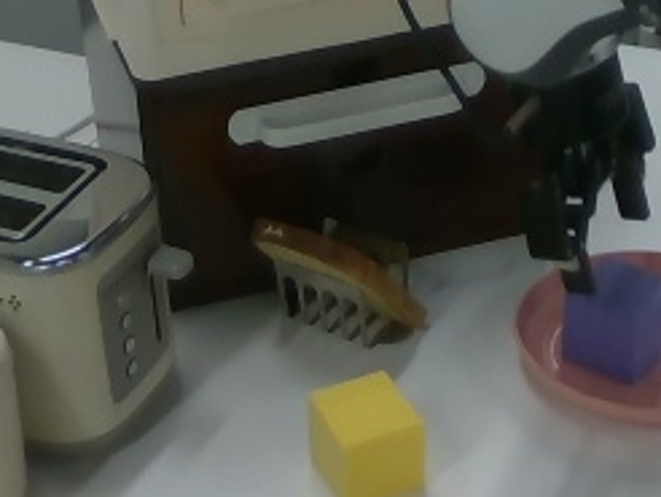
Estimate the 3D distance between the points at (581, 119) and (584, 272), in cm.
11.6
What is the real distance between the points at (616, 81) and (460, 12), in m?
0.197
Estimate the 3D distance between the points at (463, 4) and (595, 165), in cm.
23.2
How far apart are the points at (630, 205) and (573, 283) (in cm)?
9.8
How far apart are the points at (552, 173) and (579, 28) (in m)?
0.226
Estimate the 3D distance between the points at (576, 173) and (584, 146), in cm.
2.0
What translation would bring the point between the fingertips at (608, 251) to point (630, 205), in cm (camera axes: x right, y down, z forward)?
2.1, -3.3, 2.2
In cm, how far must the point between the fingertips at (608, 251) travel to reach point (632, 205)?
4.5
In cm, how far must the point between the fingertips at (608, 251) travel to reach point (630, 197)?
4.7
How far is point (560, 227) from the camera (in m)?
1.098
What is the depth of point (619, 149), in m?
1.138
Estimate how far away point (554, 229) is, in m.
1.099
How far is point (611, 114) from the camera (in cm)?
109.1
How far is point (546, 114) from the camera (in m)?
1.091
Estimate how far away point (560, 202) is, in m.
1.095
